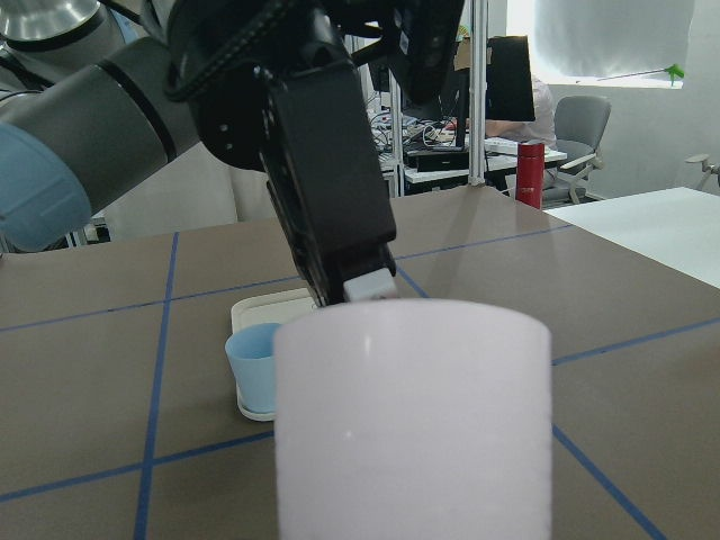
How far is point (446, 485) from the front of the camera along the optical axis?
126 mm

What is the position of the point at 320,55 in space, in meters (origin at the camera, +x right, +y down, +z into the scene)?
(-0.016, -0.082, 0.200)

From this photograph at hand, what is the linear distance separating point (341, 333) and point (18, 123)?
26.9cm

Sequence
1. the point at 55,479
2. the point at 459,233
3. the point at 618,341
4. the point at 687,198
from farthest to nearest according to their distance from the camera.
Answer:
the point at 687,198
the point at 459,233
the point at 618,341
the point at 55,479

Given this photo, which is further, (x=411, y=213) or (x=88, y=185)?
(x=411, y=213)

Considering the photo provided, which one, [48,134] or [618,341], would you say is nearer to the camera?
[48,134]

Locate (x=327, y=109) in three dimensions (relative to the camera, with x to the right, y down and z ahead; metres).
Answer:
(-0.012, -0.057, 0.185)

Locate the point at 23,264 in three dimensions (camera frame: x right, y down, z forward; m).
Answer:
(-0.722, -0.007, 1.108)

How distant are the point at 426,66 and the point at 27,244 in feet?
0.830

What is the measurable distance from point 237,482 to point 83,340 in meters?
0.424

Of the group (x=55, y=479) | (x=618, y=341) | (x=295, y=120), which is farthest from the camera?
(x=618, y=341)

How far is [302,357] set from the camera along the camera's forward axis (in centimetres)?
14.0

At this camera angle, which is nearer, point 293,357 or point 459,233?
point 293,357

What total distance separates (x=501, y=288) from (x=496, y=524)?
72.4 centimetres

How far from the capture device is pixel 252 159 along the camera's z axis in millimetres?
266

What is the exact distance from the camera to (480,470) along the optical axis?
0.129m

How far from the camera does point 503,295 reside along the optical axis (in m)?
0.806

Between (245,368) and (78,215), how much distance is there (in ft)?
0.875

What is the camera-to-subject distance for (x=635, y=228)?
4.278ft

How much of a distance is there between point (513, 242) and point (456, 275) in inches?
7.33

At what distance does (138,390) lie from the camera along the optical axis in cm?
64.5

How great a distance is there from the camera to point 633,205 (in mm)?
1473

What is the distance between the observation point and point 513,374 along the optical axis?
137 mm
